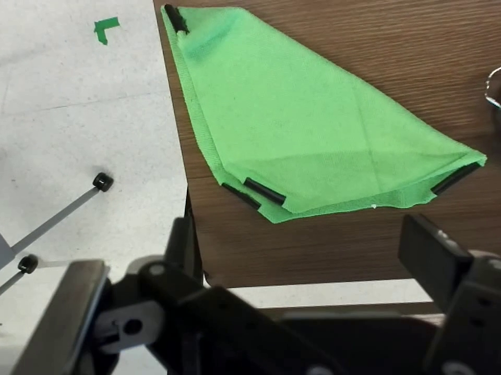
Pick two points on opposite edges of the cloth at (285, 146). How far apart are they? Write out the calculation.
True span ≈ 16.5 cm
Endpoints: (250, 204), (336, 65)
Span in the image = sqrt((336 - 250)^2 + (204 - 65)^2) = 163 px
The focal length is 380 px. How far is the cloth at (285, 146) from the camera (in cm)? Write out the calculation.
Depth = focal length * true span / span in the image = 380 * 16.5 / 163 = 38.5 cm
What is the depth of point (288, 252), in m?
0.436
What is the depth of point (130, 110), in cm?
113.8
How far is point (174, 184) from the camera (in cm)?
117.2
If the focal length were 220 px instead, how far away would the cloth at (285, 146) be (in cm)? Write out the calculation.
Depth = focal length * true span / span in the image = 220 * 16.5 / 163 = 22.3 cm
